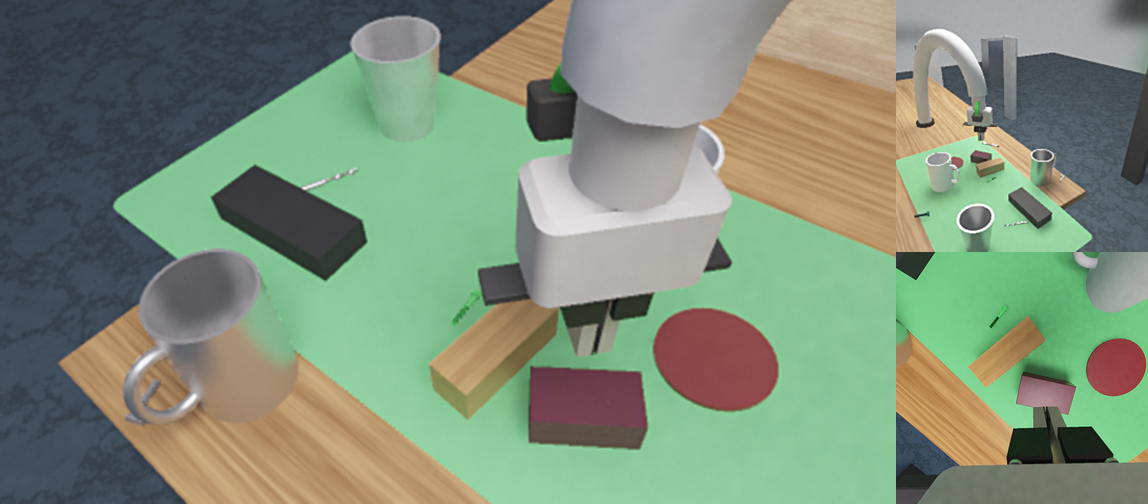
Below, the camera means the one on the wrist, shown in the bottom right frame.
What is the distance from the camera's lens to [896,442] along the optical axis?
1.083m

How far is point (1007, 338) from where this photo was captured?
0.557 ft

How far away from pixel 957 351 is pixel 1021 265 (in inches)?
6.07

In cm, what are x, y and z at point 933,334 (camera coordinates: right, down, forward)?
(-13.5, -6.7, 21.4)

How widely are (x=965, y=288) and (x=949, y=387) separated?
0.500 ft

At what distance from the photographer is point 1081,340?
19.6cm

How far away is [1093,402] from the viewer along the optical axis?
0.696ft

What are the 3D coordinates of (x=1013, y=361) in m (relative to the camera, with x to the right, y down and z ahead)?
(-0.011, -0.021, 0.174)

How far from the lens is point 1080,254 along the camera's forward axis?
5.69 inches

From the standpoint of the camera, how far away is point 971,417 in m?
0.236

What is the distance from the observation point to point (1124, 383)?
0.198 metres

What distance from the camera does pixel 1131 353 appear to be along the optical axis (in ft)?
0.621

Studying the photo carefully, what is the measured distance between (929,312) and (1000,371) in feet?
0.471

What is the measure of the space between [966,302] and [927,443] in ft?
4.032

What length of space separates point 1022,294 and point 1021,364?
0.101 m

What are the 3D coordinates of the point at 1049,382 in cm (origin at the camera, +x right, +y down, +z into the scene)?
(3.7, 0.6, 17.7)

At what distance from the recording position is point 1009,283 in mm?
192
